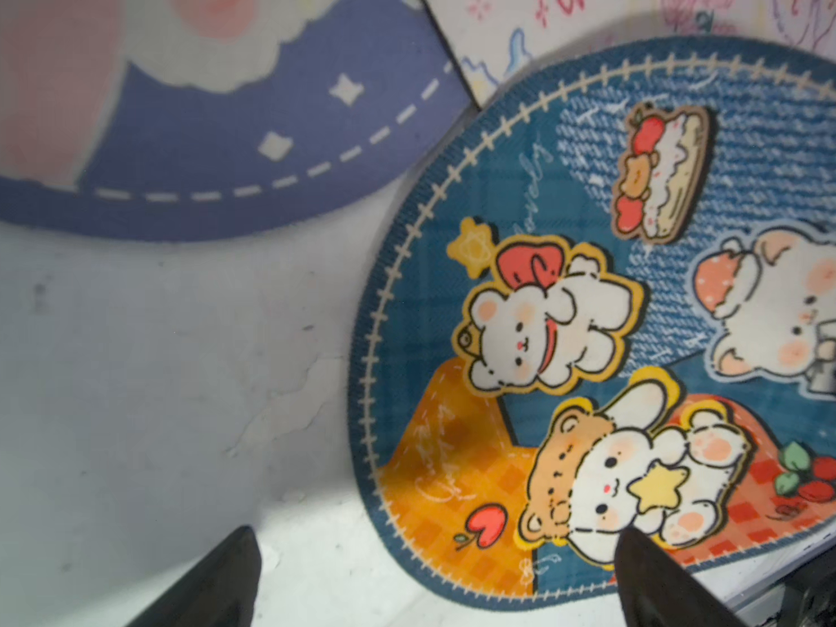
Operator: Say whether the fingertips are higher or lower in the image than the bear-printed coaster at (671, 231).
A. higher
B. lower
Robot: B
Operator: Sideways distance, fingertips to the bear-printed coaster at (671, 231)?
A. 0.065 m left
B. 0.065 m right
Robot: B
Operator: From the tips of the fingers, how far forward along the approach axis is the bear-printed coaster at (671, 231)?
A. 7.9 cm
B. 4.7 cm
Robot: B
